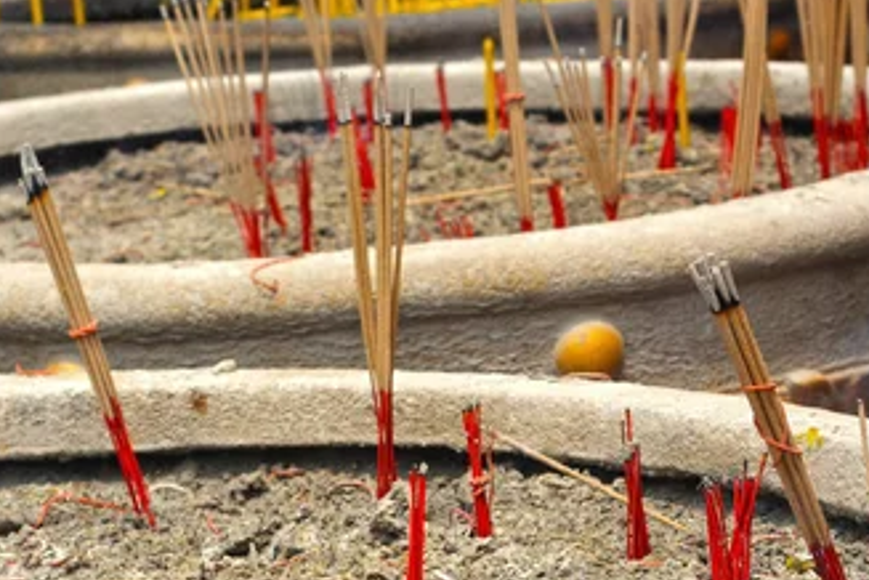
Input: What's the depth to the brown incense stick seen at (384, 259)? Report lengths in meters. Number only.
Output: 2.10
